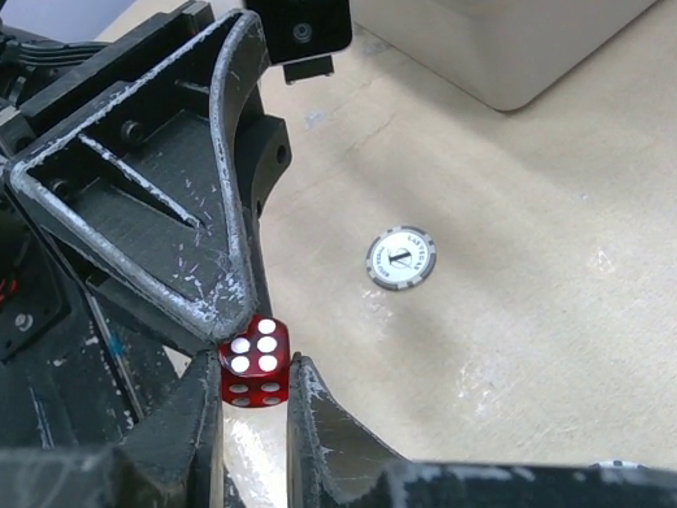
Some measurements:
Estimate how far from the lens point (9, 335) is. Measure in millimeters. No need to be exact. Answer in a sentence. -> Point (9, 335) appears at a camera distance of 410 mm.
Does the camera see point (517, 335) from a shorter distance than the small red die seen at (254, 361)? -> No.
what is distance between point (168, 342) and the small red die seen at (254, 361)
Measure in millimeters. No need to be exact. Answer in a sentence. -> Between point (168, 342) and the small red die seen at (254, 361), the distance is 44 mm.
